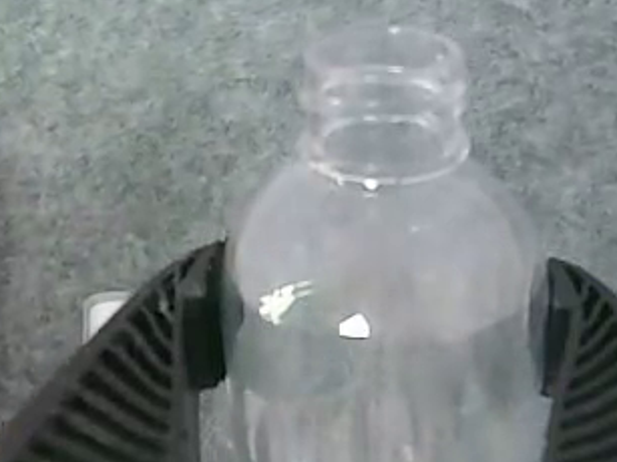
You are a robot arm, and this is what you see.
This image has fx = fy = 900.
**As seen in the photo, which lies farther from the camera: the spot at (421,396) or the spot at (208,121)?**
The spot at (208,121).

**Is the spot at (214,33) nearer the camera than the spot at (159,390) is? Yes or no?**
No.

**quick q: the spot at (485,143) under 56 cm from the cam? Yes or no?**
Yes.

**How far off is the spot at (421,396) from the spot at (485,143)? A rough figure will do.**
21 cm.

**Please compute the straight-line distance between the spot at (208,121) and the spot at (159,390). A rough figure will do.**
26 cm.

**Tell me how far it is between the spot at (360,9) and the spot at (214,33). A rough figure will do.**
6 cm.

